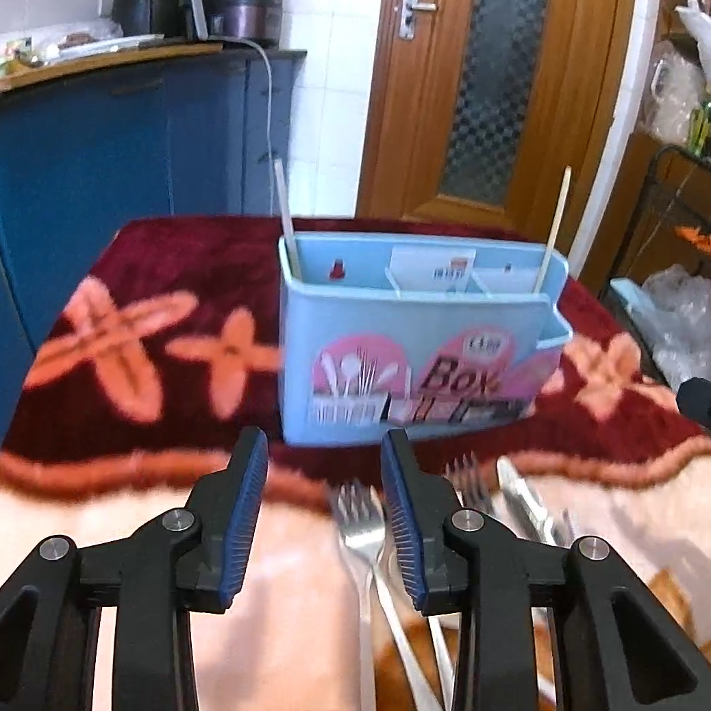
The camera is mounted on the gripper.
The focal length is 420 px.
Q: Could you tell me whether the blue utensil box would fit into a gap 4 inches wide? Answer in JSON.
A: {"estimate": false}
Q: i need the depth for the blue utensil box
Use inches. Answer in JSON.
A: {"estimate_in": 8.5}
